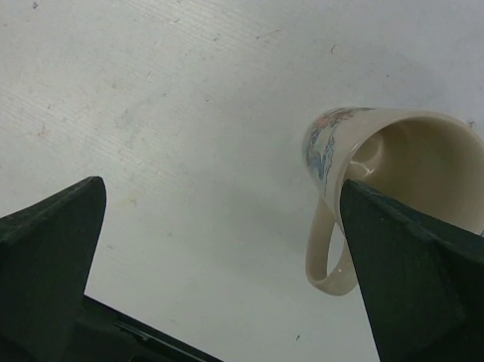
The mouth-up white mug at [423, 159] sideways from the fingers: how far (centimetres)? Tell me briefly. For the mouth-up white mug at [423, 159]: 14.2 centimeters right.
what's the side-to-side gap from the fingers to the handle
Answer in centimetres. Tell me briefly. Probably 7.0 centimeters right.
